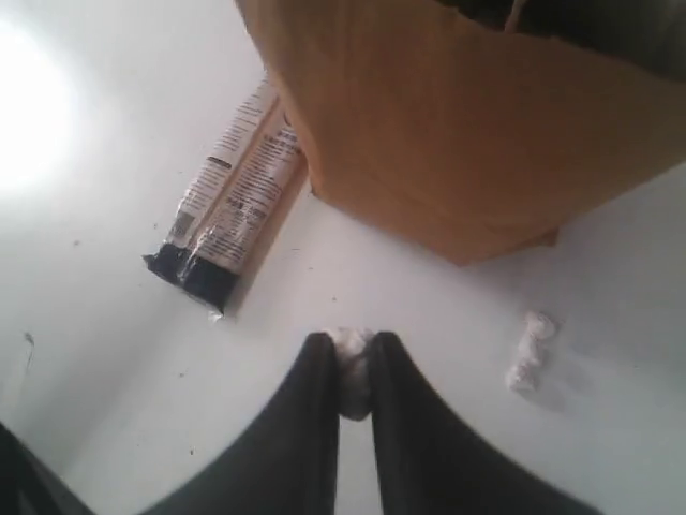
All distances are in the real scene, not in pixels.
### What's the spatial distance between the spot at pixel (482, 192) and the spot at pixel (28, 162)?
49.9 cm

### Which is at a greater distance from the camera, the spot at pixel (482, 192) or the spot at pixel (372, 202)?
the spot at pixel (372, 202)

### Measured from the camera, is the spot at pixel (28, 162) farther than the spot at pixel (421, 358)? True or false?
true

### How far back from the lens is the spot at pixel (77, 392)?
43.5 cm

